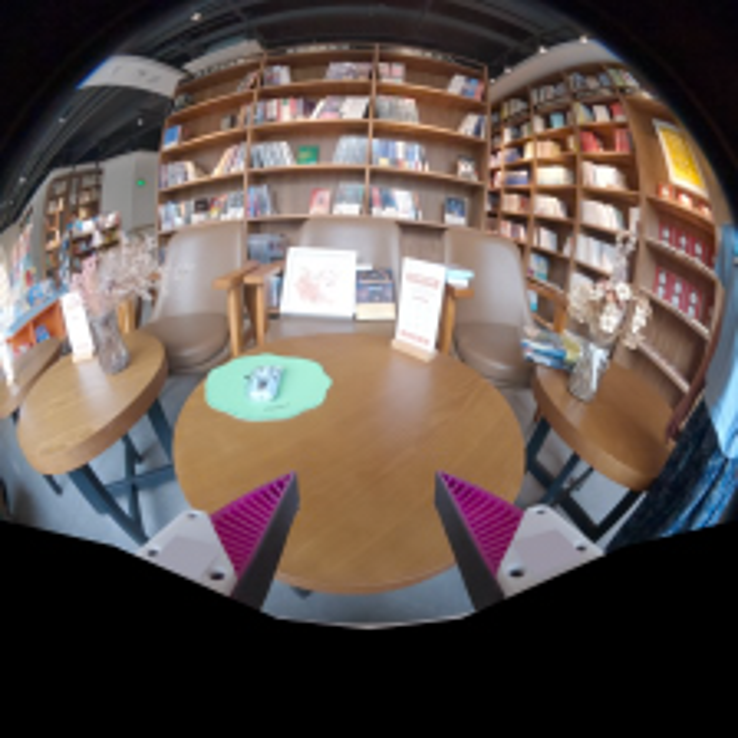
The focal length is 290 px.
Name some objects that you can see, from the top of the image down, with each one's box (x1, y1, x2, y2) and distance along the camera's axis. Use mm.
1. book: [297, 145, 320, 165], 1702 mm
2. book: [458, 155, 478, 181], 1694 mm
3. book: [333, 181, 366, 214], 1798 mm
4. book: [310, 188, 333, 214], 1965 mm
5. book: [445, 198, 468, 224], 1926 mm
6. brown leather chair: [142, 221, 257, 372], 1132 mm
7. brown leather chair: [445, 227, 534, 389], 1218 mm
8. framed picture: [280, 247, 356, 320], 1131 mm
9. white sign stand: [392, 257, 445, 362], 600 mm
10. book: [356, 267, 395, 320], 1145 mm
11. glass vase: [570, 343, 613, 402], 530 mm
12. green placemat: [204, 353, 333, 422], 530 mm

